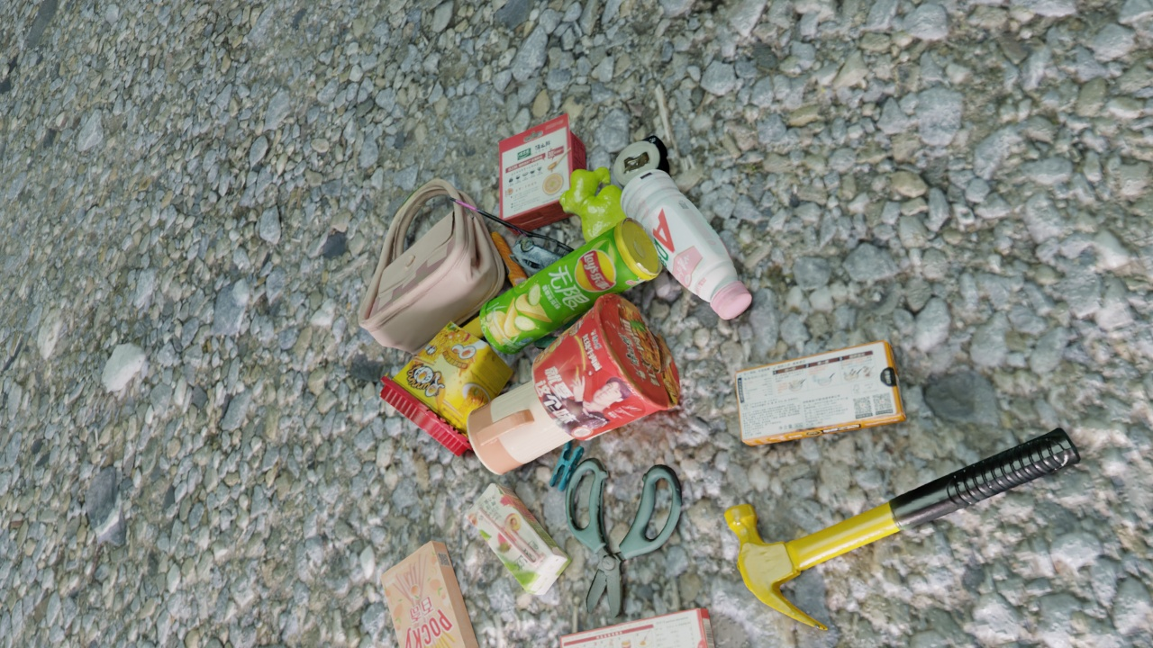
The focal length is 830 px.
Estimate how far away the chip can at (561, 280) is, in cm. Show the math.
Edges: (484, 337), (653, 244)
Real size across the line of sight ≈ 21.8 cm
Apparent size = √((653 - 484)² + (337 - 244)²) = 193 px
Depth = focal length × real size / apparent size = 830 × 21.8 / 193 = 93.8 cm
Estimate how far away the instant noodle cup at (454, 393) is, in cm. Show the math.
Edges: (383, 399), (478, 320)
Real size across the line of sight ≈ 14.9 cm
Apparent size = √((478 - 383)² + (399 - 320)²) = 124 px
Depth = focal length × real size / apparent size = 830 × 14.9 / 124 = 99.7 cm
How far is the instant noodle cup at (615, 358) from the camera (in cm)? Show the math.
Edges: (555, 423), (662, 338)
Real size across the line of sight ≈ 14.4 cm
Apparent size = √((662 - 555)² + (423 - 338)²) = 137 px
Depth = focal length × real size / apparent size = 830 × 14.4 / 137 = 87.2 cm
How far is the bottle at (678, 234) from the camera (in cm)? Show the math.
Edges: (636, 176), (739, 315)
Real size across the line of sight ≈ 19.2 cm
Apparent size = √((739 - 636)² + (315 - 176)²) = 173 px
Depth = focal length × real size / apparent size = 830 × 19.2 / 173 = 92.1 cm
